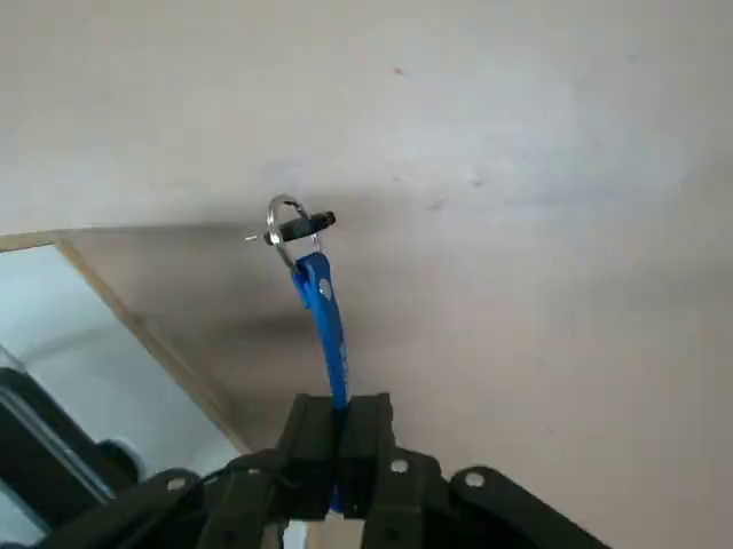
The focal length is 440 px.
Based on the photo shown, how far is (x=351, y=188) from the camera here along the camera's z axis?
1.131ft

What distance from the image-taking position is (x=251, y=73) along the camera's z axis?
0.33m

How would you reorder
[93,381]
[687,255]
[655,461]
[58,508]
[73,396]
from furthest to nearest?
[655,461] > [687,255] > [93,381] > [73,396] > [58,508]

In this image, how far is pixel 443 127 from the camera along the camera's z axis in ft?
1.09

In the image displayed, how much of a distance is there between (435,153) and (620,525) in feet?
1.23

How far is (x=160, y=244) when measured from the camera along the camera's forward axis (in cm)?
35.9

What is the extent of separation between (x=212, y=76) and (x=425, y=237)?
0.20 meters

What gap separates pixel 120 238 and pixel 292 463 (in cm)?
32.2

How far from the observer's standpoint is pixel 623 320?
0.36 metres

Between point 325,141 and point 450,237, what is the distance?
0.12 metres

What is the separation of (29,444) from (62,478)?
2.4 centimetres

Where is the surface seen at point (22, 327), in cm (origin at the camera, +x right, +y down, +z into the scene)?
(-22.1, 3.1, 27.8)

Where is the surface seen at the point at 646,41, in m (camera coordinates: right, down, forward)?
(0.199, -0.171, 0.315)

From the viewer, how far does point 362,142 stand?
33.7 centimetres

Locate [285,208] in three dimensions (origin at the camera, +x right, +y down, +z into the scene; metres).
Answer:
(-0.066, -0.056, 0.350)

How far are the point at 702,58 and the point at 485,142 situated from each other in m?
0.16

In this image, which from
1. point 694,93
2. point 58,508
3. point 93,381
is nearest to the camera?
point 58,508

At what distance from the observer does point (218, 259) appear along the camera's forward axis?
0.36 meters

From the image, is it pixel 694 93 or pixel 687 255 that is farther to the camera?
pixel 687 255

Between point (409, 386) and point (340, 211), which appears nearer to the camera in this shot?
point (340, 211)

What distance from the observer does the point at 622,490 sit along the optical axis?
394 mm

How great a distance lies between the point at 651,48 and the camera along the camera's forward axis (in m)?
0.32

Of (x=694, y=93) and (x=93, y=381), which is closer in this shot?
(x=93, y=381)
